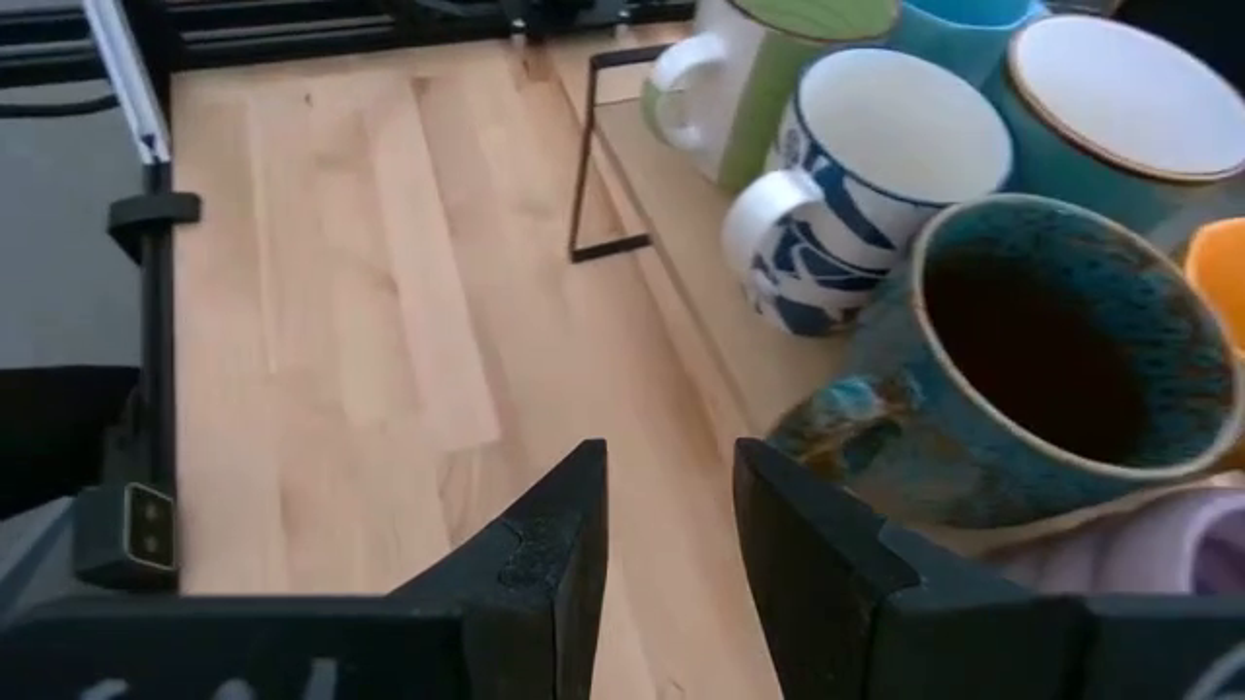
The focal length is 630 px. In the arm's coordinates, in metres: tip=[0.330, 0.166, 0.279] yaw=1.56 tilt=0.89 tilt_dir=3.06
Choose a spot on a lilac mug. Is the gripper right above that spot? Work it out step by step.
Lilac mug: at (1164, 547)
Where the gripper would land: (595, 643)
Gap right in the picture ~ 0.139 m
Gap up in the picture ~ 0.001 m
Picture right, in the arm's axes = (cos(yaw), sin(yaw)) = (cos(1.56), sin(1.56)) = (0.011, 1.000)
Picture up, in the arm's axes = (-sin(yaw), cos(yaw)) = (-1.000, 0.011)
Move = gap right * picture right + gap up * picture up = 0.139 * (0.011, 1.000) + 0.001 * (-1.000, 0.011) = (0.001, 0.139) m
Goal = tip + move = (0.330, 0.166) + (0.001, 0.139) = (0.331, 0.305) m
Length of the move = sqrt(0.001**2 + 0.139**2) = 0.139 m
Lined up (within 0.02 m)? 0.139 >= 0.02, so no
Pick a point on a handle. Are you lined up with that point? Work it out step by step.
Handle: at (697, 51)
Where the gripper would land: (595, 643)
Gap right in the picture ~ 0.031 m
Gap up in the picture ~ 0.222 m
Picture right, in the arm's axes = (cos(yaw), sin(yaw)) = (cos(1.56), sin(1.56)) = (0.011, 1.000)
Picture up, in the arm's axes = (-sin(yaw), cos(yaw)) = (-1.000, 0.011)
Move = gap right * picture right + gap up * picture up = 0.031 * (0.011, 1.000) + 0.222 * (-1.000, 0.011) = (-0.222, 0.033) m
Goal = tip + move = (0.330, 0.166) + (-0.222, 0.033) = (0.108, 0.199) m
Length of the move = sqrt((-0.222)**2 + 0.033**2) = 0.224 m
Lined up (within 0.02 m)? 0.224 >= 0.02, so no
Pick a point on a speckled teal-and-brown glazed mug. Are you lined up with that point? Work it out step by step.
Speckled teal-and-brown glazed mug: at (1035, 395)
Where the gripper would land: (595, 643)
Gap right in the picture ~ 0.158 m
Gap up in the picture ~ 0.069 m
Picture right, in the arm's axes = (cos(yaw), sin(yaw)) = (cos(1.56), sin(1.56)) = (0.011, 1.000)
Picture up, in the arm's axes = (-sin(yaw), cos(yaw)) = (-1.000, 0.011)
Move = gap right * picture right + gap up * picture up = 0.158 * (0.011, 1.000) + 0.069 * (-1.000, 0.011) = (-0.067, 0.159) m
Goal = tip + move = (0.330, 0.166) + (-0.067, 0.159) = (0.263, 0.325) m
Length of the move = sqrt((-0.067)**2 + 0.159**2) = 0.173 m
Lined up (within 0.02 m)? 0.173 >= 0.02, so no
